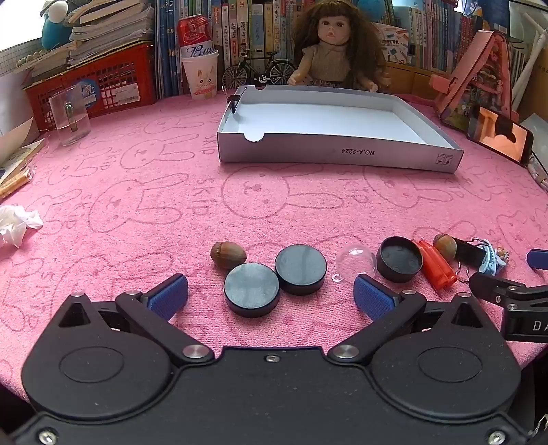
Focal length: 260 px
> How far is pixel (289, 127) from me, looking through this camera?
13.4 in
> How far is the upturned black cap at (399, 258) from me, looking through this camera?
6.4 in
> How far is the white box at (343, 155) from me, looking through this camera?
10.3 in
> How far is the acorn at (228, 253) from me, looking through this camera?
6.3 in
> How far is the doll at (334, 43) from me, looking through this camera?
16.1 in
> How far is pixel (394, 118) from me, looking through this camera?
15.9 in
